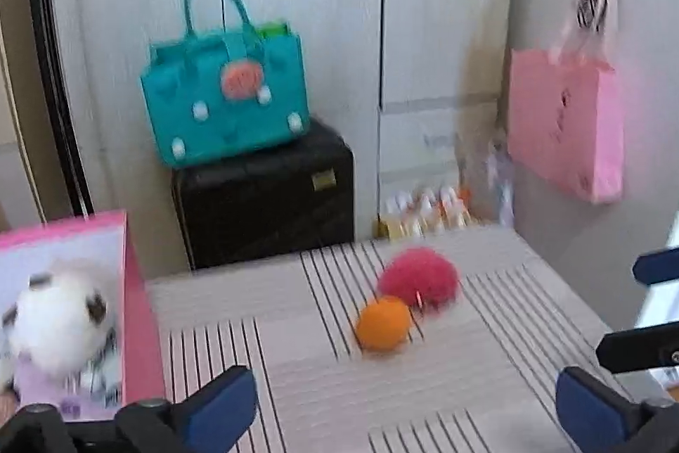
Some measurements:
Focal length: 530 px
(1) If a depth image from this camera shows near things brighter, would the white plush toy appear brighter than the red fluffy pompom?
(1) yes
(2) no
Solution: 1
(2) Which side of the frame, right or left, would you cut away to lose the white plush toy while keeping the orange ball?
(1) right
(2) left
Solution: 2
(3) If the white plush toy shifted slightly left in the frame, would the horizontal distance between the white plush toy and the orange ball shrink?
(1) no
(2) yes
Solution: 1
